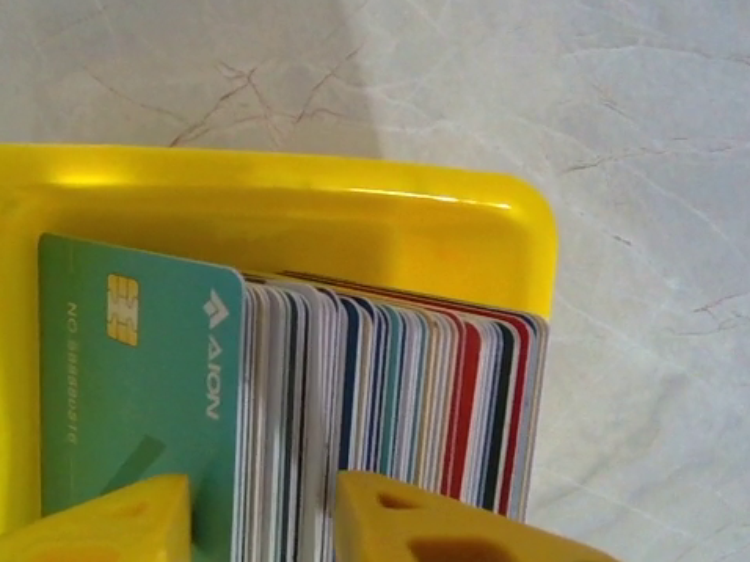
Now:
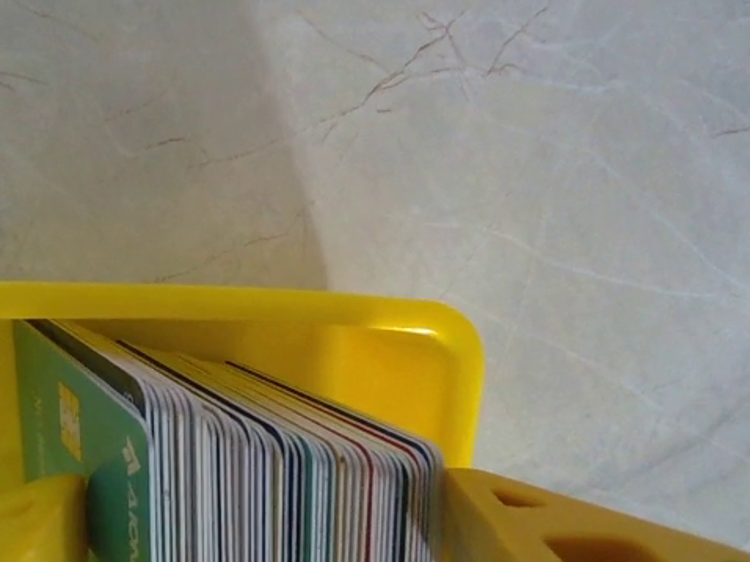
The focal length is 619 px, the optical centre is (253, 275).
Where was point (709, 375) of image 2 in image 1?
[579, 420]
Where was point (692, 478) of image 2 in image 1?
[569, 527]
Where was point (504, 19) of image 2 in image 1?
[311, 64]
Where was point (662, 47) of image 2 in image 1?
[492, 84]
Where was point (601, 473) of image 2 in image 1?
hidden
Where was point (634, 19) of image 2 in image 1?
[458, 57]
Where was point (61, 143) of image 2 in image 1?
out of view
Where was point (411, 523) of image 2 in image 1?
moved
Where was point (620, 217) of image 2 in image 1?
hidden
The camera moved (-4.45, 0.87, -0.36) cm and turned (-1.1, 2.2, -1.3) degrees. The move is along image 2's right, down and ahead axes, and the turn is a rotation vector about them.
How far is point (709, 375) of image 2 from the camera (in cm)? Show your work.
In image 1: (579, 420)
Lens distortion: small
Without the rotation = (579, 420) rotated by (1.1, -2.2, 1.3) degrees = (545, 412)
Shift in x = 545 - 709 = -164 px
Pixels from centre = 545 - 253 = 292 px
Depth = (focal length * move right - pixels from centre * move ahead) / shift = (619 * (-4.45) - 292 * (-0.36)) / (-164) = (-2754.55 - (-105.12)) / (-164) = -2649.43 / (-164) = 16.2 cm
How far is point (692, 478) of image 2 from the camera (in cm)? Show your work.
In image 1: (569, 527)
Lens distortion: small
Without the rotation = (569, 527) rotated by (1.1, -2.2, 1.3) degrees = (532, 515)
Shift in x = 532 - 692 = -160 px
Pixels from centre = 532 - 253 = 279 px
Depth = (focal length * move right - pixels from centre * move ahead) / shift = (619 * (-4.45) - 279 * (-0.36)) / (-160) = (-2754.55 - (-100.44)) / (-160) = -2654.11 / (-160) = 16.6 cm
